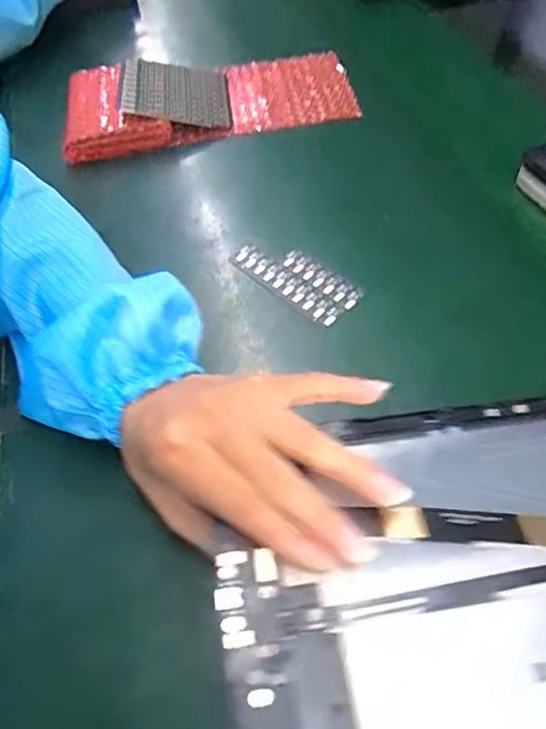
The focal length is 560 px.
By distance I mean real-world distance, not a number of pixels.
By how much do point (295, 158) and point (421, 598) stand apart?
65.2 cm

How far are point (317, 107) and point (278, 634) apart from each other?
0.46 meters

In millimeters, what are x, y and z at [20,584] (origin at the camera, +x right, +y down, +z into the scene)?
(-135, 117, 297)

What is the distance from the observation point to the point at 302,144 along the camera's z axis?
0.74 meters

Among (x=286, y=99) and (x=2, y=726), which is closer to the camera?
(x=2, y=726)

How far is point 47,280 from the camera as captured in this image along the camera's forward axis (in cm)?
31.7

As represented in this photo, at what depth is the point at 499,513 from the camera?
24.8 centimetres

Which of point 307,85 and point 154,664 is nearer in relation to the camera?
point 154,664

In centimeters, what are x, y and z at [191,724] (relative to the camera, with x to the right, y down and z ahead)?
(-3.7, 16.5, 25.5)

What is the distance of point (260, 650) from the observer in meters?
0.21

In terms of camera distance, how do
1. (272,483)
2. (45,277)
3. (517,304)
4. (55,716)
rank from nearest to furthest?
(272,483) → (55,716) → (45,277) → (517,304)

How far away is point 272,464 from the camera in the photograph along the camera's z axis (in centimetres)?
23.9

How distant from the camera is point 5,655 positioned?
0.28 m

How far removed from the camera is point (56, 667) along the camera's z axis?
0.27 m

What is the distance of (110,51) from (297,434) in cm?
63.4

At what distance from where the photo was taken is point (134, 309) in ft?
0.93

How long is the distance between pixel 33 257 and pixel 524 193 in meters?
0.36

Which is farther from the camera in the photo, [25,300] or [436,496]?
[25,300]

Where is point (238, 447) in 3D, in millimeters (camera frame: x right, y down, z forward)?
(-15, 36, 241)

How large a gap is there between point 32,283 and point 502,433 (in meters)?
0.27

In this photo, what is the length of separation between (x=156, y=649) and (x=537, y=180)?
40.4cm

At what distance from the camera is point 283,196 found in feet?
2.51

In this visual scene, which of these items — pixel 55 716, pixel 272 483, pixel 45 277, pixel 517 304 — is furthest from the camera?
pixel 517 304
